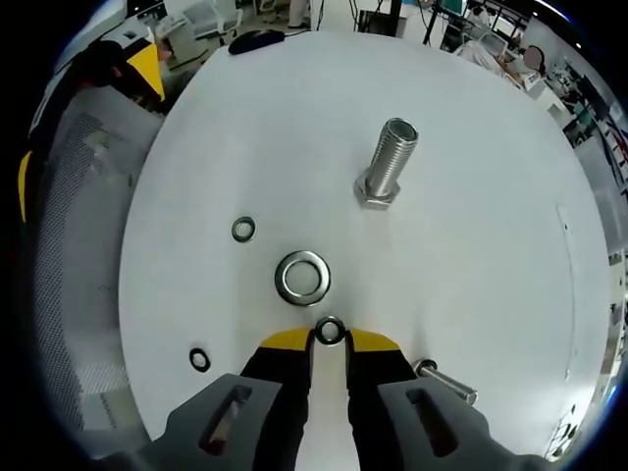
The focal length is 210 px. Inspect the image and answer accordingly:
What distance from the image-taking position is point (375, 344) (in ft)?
0.278

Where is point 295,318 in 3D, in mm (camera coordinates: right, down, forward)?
(-16, 49, 121)

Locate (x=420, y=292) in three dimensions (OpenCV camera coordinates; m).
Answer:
(0.066, 0.036, 0.125)

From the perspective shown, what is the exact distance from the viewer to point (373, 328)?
0.390ft

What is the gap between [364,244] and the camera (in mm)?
135

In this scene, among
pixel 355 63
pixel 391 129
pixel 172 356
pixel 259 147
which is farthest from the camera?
pixel 355 63

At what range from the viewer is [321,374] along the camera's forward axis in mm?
111

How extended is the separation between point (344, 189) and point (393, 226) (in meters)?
0.044

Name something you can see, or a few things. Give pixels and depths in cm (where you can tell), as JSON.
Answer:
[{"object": "small bolt", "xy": [444, 381]}, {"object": "small washer", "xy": [328, 331], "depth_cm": 11.9}]

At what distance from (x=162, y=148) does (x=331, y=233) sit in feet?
0.706

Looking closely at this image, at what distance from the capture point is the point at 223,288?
127mm

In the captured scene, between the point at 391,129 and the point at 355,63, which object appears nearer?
the point at 391,129

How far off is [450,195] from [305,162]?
12.3 centimetres

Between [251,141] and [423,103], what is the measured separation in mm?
197

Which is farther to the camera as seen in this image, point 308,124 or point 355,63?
point 355,63

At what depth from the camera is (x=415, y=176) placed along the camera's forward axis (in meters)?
0.152

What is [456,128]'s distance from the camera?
0.174 meters

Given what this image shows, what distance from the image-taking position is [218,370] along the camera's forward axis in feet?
0.359
